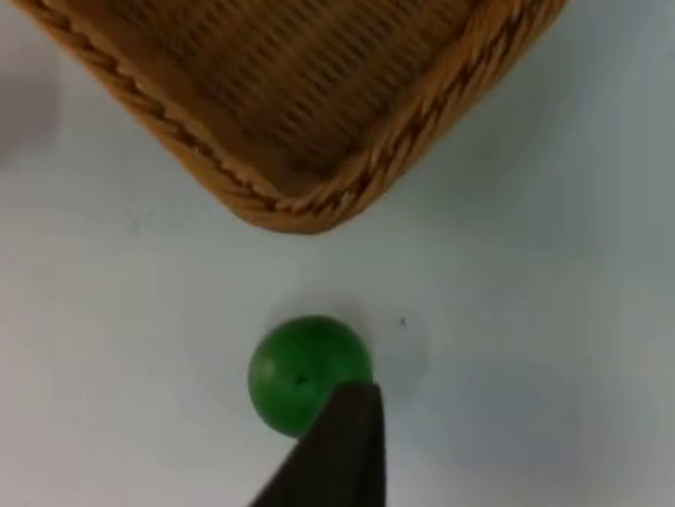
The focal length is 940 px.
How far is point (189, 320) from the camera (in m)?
0.365
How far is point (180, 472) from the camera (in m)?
0.353
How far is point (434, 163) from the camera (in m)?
0.381
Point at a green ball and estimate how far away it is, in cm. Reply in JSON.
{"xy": [313, 354], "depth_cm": 32.4}
